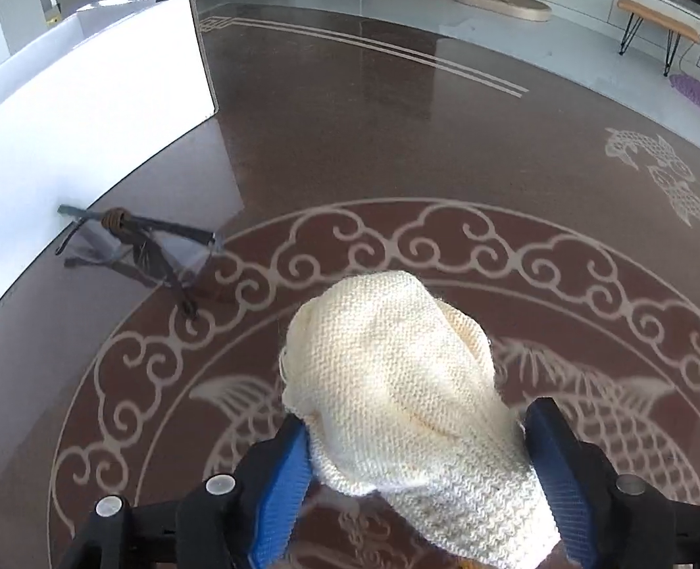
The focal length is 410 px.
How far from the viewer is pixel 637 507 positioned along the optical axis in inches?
2.11

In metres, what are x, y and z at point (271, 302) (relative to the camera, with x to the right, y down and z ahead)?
(-0.032, 0.007, 0.163)

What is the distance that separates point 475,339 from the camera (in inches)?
4.09

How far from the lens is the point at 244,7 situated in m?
0.457

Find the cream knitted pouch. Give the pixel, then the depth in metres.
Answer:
(416, 415), 0.092 metres

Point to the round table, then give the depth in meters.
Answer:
(350, 125), 0.234 meters

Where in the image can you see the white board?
[54,99]

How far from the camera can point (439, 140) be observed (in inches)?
8.65

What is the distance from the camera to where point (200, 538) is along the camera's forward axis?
0.059 metres

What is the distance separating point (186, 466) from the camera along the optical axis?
12.6cm

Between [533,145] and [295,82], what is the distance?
0.180 m

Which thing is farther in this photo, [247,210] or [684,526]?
[247,210]

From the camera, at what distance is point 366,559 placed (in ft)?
0.340

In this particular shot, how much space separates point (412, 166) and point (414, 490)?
16.3 cm

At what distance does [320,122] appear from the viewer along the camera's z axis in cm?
24.0

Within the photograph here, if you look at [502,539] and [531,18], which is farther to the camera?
[531,18]

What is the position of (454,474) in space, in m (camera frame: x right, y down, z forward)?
(0.024, 0.046, 0.087)

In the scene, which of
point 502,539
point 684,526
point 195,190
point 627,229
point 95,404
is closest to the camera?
point 684,526

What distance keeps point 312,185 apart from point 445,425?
0.146 meters

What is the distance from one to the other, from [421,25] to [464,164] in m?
1.988

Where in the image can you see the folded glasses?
(139, 244)
